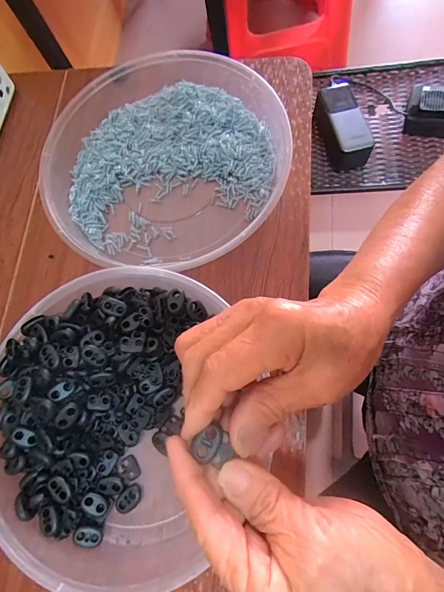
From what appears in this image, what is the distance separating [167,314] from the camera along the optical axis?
27.9cm

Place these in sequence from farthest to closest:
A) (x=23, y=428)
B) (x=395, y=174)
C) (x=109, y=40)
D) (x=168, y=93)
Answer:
(x=109, y=40), (x=395, y=174), (x=168, y=93), (x=23, y=428)

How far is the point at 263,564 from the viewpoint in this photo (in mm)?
148

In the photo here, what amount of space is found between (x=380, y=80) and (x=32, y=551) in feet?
2.650

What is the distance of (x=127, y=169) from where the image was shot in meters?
0.352

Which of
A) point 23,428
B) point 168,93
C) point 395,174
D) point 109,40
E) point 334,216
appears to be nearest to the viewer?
point 23,428

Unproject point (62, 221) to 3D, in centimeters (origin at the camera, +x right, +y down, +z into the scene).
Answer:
(-14.7, -6.9, 31.5)

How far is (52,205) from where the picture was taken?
0.318 m

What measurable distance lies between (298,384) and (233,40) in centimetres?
95.7

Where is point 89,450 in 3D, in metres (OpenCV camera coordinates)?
(-0.106, 0.124, 0.274)

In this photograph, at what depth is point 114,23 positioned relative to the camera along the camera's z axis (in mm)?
1095

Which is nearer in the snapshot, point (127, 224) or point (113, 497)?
point (113, 497)

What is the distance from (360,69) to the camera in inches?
24.49

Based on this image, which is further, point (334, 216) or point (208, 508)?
point (334, 216)

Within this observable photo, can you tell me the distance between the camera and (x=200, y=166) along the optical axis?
0.341m

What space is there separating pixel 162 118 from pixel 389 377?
13.89 inches

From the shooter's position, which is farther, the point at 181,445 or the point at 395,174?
the point at 395,174

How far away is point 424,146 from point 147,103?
460mm

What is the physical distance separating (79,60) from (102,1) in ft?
0.610

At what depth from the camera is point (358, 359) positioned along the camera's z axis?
18.0cm

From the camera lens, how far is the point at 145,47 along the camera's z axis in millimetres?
1577

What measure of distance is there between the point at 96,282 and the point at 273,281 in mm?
155

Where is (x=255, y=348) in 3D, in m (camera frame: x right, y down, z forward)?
(0.016, 0.025, 0.165)
